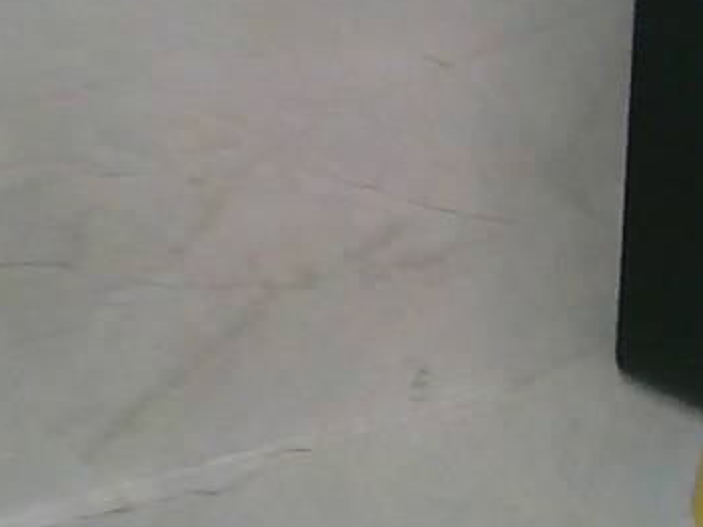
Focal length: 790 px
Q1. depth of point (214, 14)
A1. 19.3 centimeters.

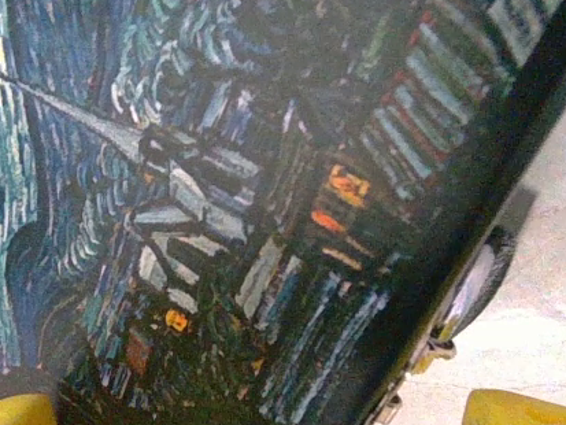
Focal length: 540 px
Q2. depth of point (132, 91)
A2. 6.8 centimeters.

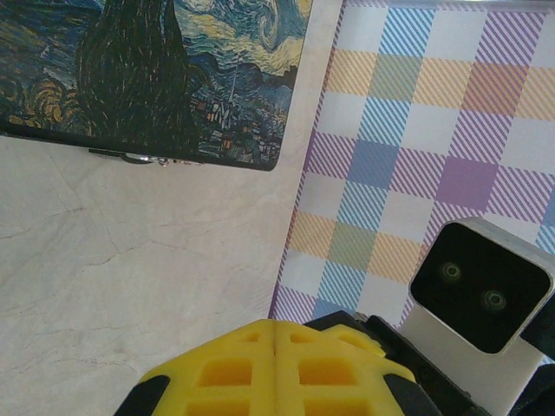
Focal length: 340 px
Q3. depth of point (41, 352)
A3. 23.7 centimeters.

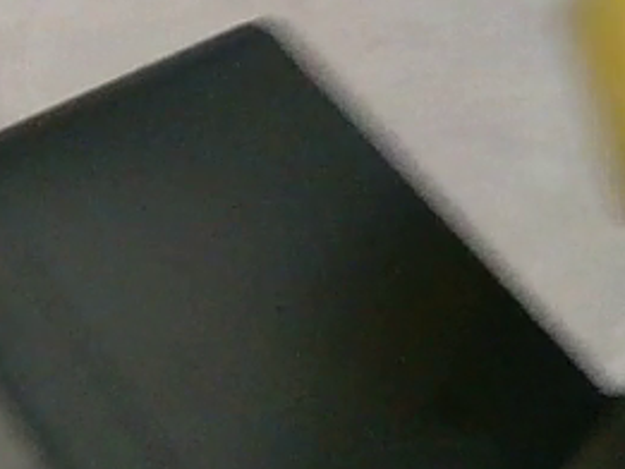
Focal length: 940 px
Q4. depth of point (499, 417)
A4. 15.1 centimeters.

